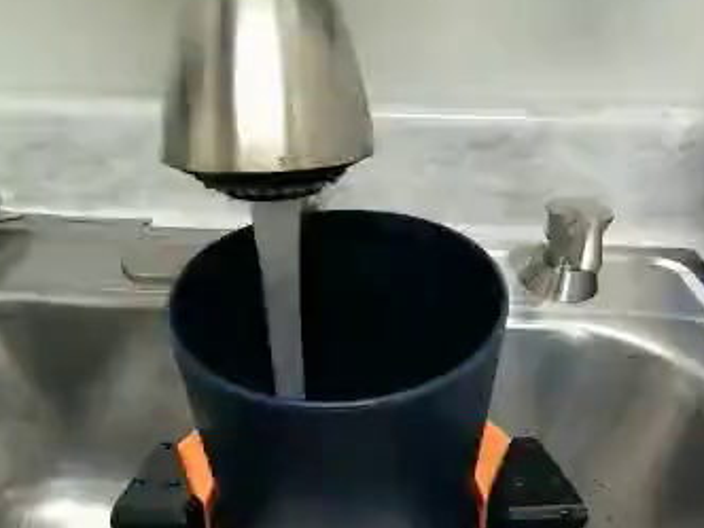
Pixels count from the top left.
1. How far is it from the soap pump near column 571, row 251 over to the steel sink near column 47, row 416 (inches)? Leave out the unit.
16.2
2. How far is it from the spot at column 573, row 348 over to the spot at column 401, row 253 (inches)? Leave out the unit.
8.7
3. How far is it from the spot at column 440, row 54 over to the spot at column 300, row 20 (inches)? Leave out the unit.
12.1
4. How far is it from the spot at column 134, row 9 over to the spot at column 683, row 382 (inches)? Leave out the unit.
17.9
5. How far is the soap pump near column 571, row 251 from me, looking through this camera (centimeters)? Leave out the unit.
33.8
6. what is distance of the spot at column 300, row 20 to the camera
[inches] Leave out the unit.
4.7
